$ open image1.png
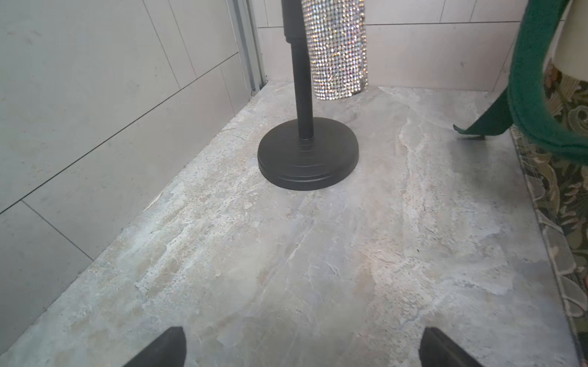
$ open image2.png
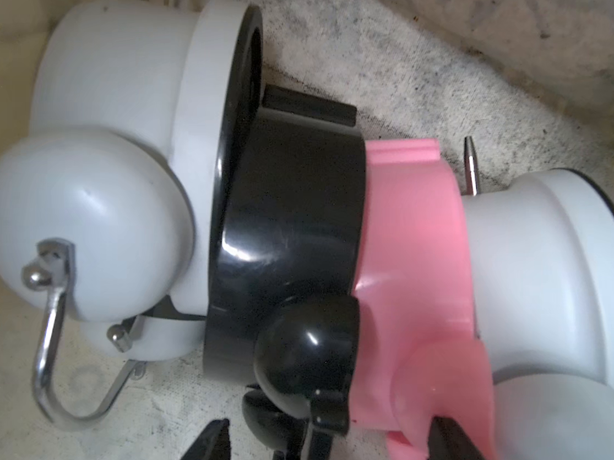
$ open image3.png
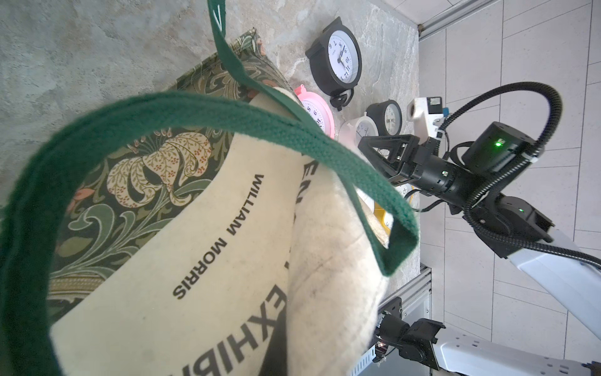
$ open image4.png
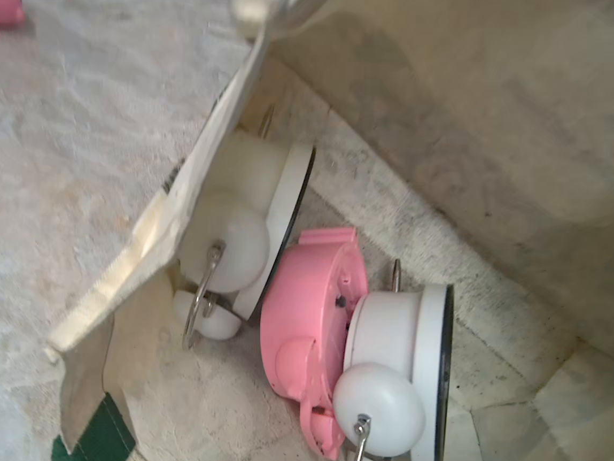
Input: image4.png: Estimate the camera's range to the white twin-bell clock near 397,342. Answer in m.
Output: 0.228
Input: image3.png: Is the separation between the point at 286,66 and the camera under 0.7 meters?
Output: yes
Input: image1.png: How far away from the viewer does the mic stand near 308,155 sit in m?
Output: 0.257
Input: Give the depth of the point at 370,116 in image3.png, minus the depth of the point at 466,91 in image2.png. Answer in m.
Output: 0.309
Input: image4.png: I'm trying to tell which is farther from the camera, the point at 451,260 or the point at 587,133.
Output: point at 451,260
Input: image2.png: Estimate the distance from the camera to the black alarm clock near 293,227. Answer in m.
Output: 0.105
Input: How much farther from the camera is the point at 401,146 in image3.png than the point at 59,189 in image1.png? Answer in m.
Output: 0.117
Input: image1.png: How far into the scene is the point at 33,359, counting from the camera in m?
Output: 0.166
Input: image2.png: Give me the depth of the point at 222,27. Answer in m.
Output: 0.114
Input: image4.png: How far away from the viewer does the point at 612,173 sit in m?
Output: 0.185
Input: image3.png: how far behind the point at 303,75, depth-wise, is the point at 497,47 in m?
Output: 0.132
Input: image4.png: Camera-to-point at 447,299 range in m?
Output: 0.240
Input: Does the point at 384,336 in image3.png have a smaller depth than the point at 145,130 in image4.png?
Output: no
